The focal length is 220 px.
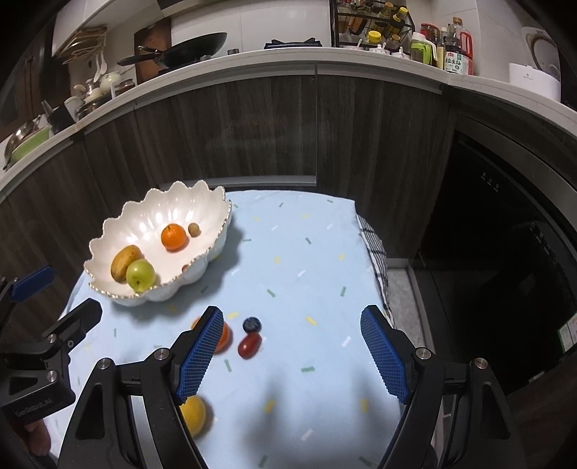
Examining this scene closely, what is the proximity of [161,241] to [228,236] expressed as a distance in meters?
0.122

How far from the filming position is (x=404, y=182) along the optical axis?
615mm

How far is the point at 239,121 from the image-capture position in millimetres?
541

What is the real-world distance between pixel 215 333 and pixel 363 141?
614mm

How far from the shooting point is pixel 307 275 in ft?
1.013

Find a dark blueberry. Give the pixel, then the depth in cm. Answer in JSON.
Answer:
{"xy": [251, 324], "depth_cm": 24.7}

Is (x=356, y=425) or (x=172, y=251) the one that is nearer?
(x=356, y=425)

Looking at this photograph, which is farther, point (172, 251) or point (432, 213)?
point (432, 213)

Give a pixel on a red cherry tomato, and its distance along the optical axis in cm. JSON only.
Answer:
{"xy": [250, 344], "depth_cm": 22.5}

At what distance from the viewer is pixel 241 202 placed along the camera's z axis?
459 millimetres

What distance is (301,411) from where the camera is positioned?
7.03 inches

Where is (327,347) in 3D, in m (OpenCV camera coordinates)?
(0.040, 0.109, 0.228)

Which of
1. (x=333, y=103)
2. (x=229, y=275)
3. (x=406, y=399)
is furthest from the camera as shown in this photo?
(x=333, y=103)

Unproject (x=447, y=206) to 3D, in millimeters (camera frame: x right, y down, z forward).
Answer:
(460, -125, 532)

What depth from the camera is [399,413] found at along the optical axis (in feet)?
0.523

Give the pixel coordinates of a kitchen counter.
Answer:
(252, 57)

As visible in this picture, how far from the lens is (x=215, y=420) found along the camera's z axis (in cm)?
16.9

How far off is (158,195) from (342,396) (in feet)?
1.561

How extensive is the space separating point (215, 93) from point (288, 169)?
0.320m

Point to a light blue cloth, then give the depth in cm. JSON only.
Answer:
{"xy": [306, 260], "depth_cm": 33.0}

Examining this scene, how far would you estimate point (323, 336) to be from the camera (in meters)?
0.238
